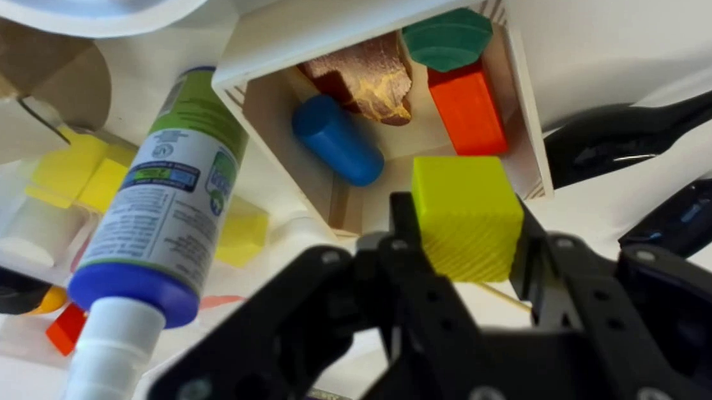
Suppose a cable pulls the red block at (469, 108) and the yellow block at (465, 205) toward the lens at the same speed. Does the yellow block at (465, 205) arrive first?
yes
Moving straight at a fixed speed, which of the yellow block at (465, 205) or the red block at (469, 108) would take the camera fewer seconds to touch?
the yellow block
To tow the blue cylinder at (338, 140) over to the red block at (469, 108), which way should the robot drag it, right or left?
right
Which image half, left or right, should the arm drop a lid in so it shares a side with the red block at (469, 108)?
right
